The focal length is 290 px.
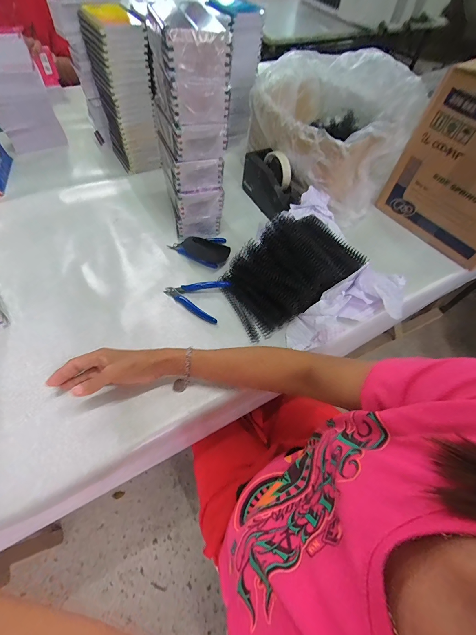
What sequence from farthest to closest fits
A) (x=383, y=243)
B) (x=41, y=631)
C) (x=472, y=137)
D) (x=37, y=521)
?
(x=383, y=243)
(x=472, y=137)
(x=37, y=521)
(x=41, y=631)

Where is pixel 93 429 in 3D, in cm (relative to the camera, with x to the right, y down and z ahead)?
(-20.8, 16.2, 41.8)

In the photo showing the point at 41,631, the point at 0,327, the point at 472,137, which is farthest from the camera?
the point at 472,137

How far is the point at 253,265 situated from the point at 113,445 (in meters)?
0.369

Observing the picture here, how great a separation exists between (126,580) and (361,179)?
1310mm

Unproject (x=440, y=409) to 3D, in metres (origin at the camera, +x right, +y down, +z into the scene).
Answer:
(0.160, 0.073, 0.228)

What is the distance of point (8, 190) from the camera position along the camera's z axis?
0.660 m

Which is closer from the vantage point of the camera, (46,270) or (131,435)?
(131,435)

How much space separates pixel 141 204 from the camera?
2.205ft

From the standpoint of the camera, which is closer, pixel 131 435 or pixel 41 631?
pixel 41 631

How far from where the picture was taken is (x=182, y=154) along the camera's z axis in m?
0.493

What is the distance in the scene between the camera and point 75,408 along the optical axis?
431 mm

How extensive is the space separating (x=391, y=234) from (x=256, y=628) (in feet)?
2.509

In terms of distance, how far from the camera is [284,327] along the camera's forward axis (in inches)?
20.77

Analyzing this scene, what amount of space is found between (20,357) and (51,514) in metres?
0.237

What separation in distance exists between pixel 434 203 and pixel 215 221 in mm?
468

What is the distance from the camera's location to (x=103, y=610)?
0.874m

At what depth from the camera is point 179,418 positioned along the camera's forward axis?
1.455ft

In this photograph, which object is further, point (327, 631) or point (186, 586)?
point (186, 586)

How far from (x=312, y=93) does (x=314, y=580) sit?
2.955ft

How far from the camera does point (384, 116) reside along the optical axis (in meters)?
0.645

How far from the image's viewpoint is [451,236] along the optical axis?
61.9cm

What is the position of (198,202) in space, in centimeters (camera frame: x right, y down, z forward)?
(-7.7, -22.6, 56.8)
